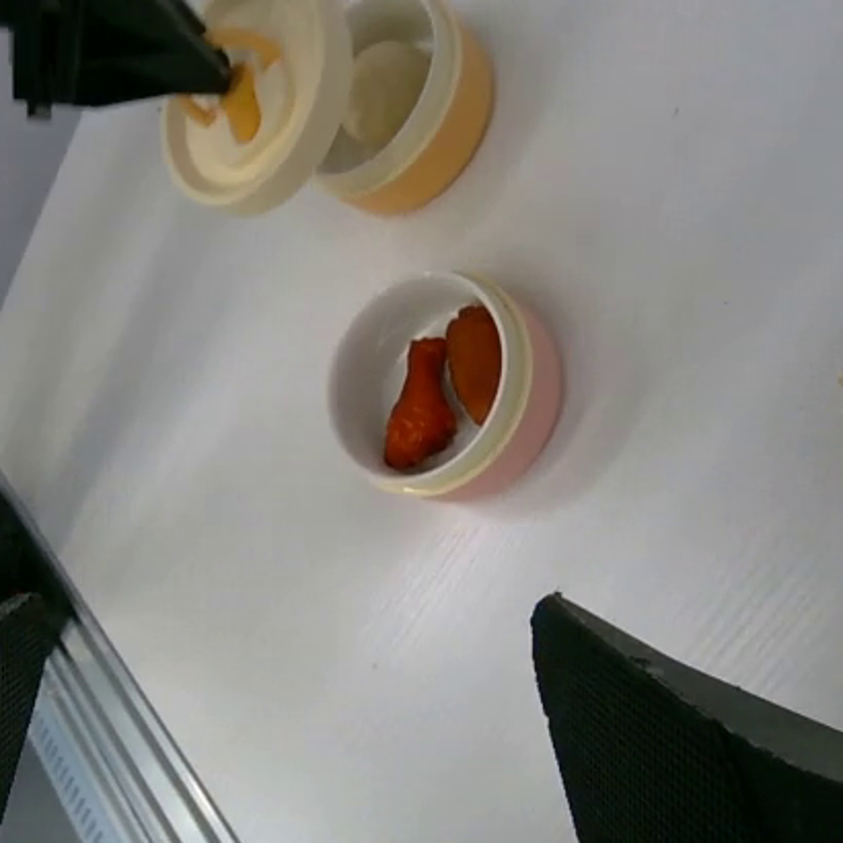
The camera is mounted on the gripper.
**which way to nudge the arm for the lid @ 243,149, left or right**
left

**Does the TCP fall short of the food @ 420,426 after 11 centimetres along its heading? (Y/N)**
Y

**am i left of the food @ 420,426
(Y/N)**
Y

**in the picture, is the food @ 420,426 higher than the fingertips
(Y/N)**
Y

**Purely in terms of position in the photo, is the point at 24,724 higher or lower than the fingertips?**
lower

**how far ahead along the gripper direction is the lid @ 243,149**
298 millimetres

